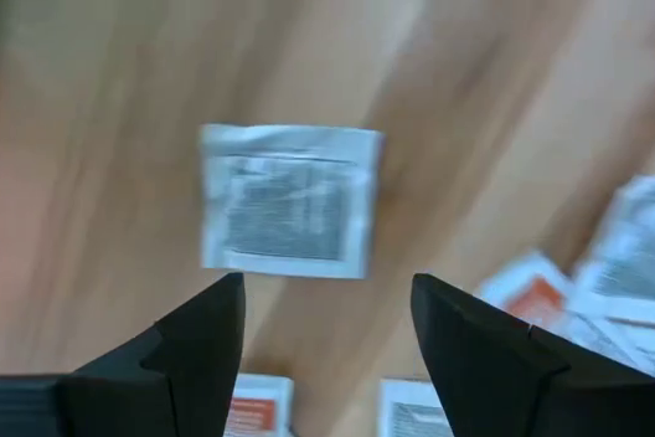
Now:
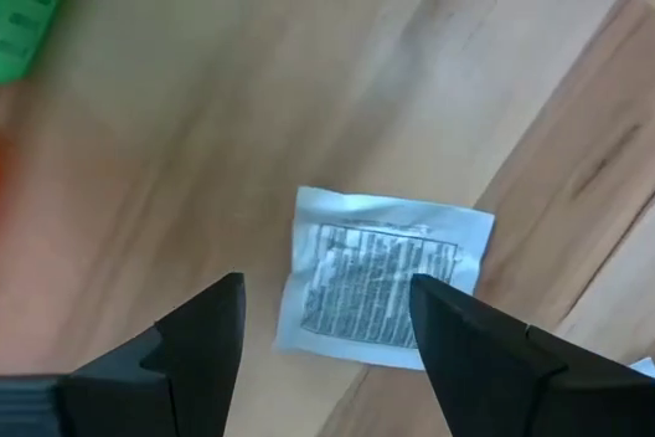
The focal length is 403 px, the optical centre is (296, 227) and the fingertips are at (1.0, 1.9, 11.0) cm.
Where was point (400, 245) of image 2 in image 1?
[299, 166]
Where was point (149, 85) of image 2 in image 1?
[72, 50]
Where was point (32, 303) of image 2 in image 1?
[7, 247]
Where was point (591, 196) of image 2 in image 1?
[473, 98]
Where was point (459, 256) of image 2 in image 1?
[355, 171]
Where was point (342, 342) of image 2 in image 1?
[263, 258]
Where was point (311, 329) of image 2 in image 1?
[233, 248]
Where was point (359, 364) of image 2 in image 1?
[280, 276]
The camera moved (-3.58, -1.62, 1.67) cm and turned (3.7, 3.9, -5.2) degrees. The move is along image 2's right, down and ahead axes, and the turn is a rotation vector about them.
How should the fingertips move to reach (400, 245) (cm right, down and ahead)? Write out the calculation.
Same point in image 1: (299, 166)
Lens distortion: small
Without the rotation = (299, 166) rotated by (-3.7, -3.9, 5.2) degrees = (276, 192)
Parallax in x = 276 - 400 = -124 px
Pixels from centre = 276 - 296 = -20 px
Depth = (focal length * move right - pixels from centre * move ahead) / parallax = (403 * (-3.58) - (-20) * 1.67) / (-124) = (-1442.74 - (-33.4)) / (-124) = -1409.34 / (-124) = 11.4 cm
Right of the camera = (x - centre x) * depth / focal length = (400 - 296) * 11.4 / 403 = 2.9 cm
Down from the camera = (y - centre y) * depth / focal length = (245 - 227) * 11.4 / 403 = 0.5 cm
Offset = (right, down, depth) - fingertips = (2.9, 0.5, 11.4) - (1.0, 1.9, 11.0) = (1.9, -1.4, 0.4) cm
If I closed now, would that point be between the fingertips? maybe
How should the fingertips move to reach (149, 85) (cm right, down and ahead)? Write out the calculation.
Same point in image 1: (72, 50)
Lens distortion: small
Without the rotation = (72, 50) rotated by (-3.7, -3.9, 5.2) degrees = (58, 53)
Parallax in x = 58 - 149 = -91 px
Pixels from centre = 58 - 296 = -238 px
Depth = (focal length * move right - pixels from centre * move ahead) / parallax = (403 * (-3.58) - (-238) * 1.67) / (-91) = (-1442.74 - (-397.46)) / (-91) = -1045.28 / (-91) = 11.5 cm
Right of the camera = (x - centre x) * depth / focal length = (149 - 296) * 11.5 / 403 = -4.2 cm
Down from the camera = (y - centre y) * depth / focal length = (85 - 227) * 11.5 / 403 = -4.1 cm
Offset = (right, down, depth) - fingertips = (-4.2, -4.1, 11.5) - (1.0, 1.9, 11.0) = (-5.2, -6.0, 0.5) cm
If I closed now, would that point be between the fingertips? no
